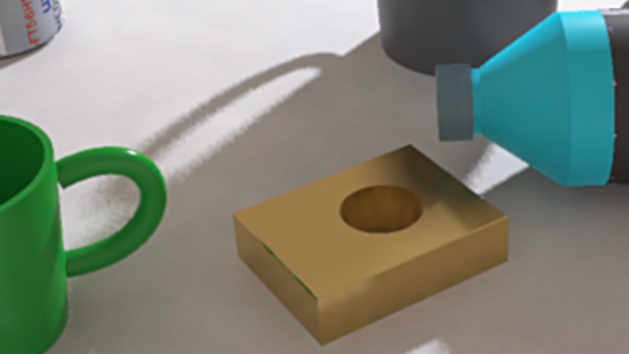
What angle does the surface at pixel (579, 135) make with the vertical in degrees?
7°
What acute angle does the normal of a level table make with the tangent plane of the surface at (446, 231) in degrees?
89°
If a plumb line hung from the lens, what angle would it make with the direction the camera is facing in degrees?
57°
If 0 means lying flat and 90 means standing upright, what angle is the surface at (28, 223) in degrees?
85°
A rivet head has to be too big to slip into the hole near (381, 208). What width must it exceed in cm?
3.0 centimetres
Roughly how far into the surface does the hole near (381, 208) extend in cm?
1.9 centimetres
